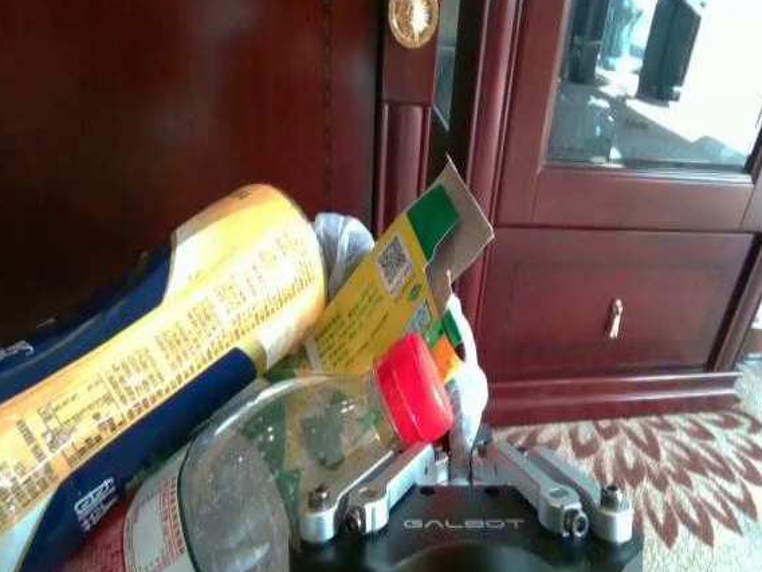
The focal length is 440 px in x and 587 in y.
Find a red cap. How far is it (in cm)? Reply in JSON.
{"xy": [409, 379], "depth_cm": 16.4}
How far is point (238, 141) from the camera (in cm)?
41.6
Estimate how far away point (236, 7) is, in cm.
37.3
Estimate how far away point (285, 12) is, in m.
0.382
